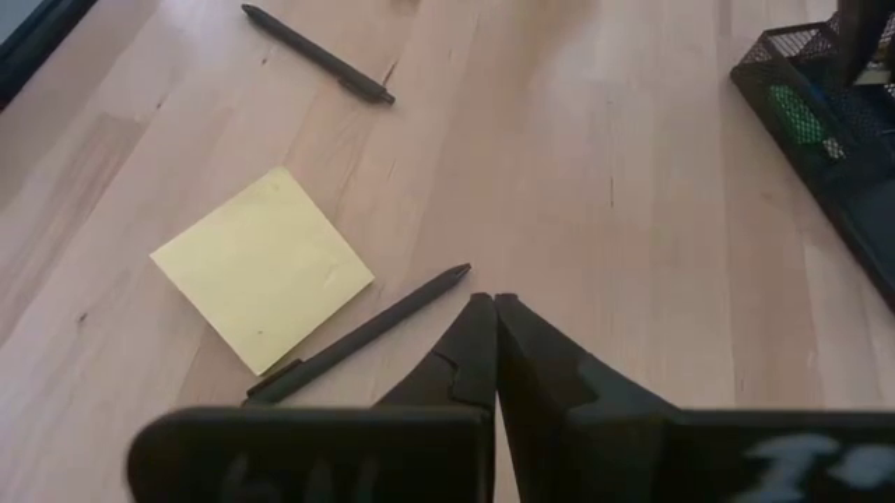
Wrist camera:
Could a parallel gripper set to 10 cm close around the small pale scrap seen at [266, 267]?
yes
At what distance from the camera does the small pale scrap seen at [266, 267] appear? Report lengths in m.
In camera coordinates, the small pale scrap seen at [266, 267] has a depth of 0.23 m.
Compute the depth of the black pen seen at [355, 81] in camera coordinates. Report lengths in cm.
The estimated depth of the black pen seen at [355, 81] from the camera is 31 cm.
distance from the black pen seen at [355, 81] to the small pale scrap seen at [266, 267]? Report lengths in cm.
In the real scene, the black pen seen at [355, 81] and the small pale scrap seen at [266, 267] are separated by 15 cm, point to point.
